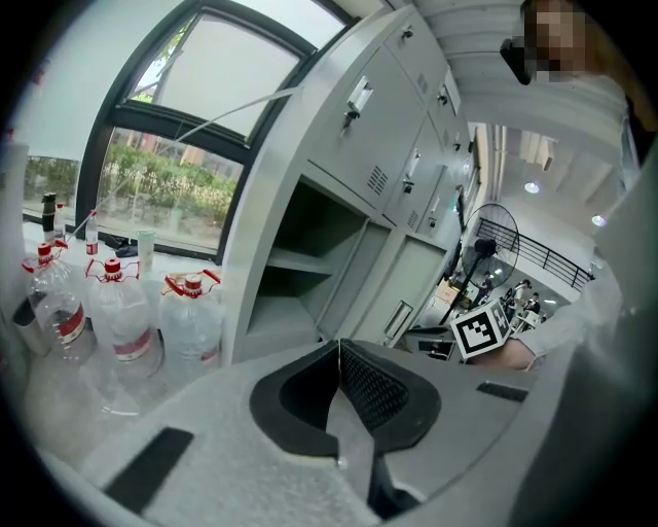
In the comparison between point [332, 171] and point [229, 141], the closer to the camera is point [332, 171].
Between point [326, 348] and point [379, 131], the more distant from the lens is point [379, 131].
As for point [299, 211] and point [433, 337], the farther away is point [299, 211].
